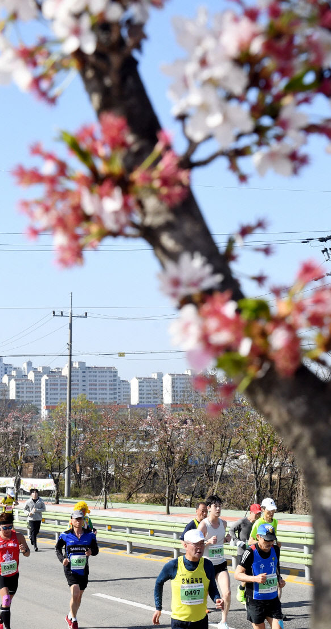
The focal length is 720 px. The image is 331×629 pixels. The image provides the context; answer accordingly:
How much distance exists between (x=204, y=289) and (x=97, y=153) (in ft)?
1.39

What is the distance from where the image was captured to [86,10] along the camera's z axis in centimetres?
183

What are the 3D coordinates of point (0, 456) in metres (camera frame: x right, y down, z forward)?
(-12.31, 10.61, 53.55)

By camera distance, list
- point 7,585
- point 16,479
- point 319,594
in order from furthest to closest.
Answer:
point 16,479 → point 7,585 → point 319,594

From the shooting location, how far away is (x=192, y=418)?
3318cm

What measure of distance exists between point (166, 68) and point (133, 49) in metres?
0.35

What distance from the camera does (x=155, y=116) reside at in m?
1.95

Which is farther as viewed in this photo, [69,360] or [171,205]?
[69,360]

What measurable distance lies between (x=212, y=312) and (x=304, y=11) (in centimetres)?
82

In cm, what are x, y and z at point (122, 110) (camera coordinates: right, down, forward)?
(-12, -54, 194)

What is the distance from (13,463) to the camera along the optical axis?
51.4m

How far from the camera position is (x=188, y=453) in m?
34.0

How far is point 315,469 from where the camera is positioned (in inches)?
64.1

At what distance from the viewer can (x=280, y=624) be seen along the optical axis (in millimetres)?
8823

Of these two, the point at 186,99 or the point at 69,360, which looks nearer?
the point at 186,99

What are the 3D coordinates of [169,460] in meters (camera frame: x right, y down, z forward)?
(0.19, 6.93, 34.12)

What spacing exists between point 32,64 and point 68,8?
249 mm

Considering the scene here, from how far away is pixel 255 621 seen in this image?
859 centimetres

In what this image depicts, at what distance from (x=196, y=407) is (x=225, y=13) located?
105 ft

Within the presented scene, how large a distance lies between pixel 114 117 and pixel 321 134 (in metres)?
0.53

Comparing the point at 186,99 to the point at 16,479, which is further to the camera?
the point at 16,479

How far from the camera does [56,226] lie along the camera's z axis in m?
1.81

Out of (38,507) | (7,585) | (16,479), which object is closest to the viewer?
(7,585)
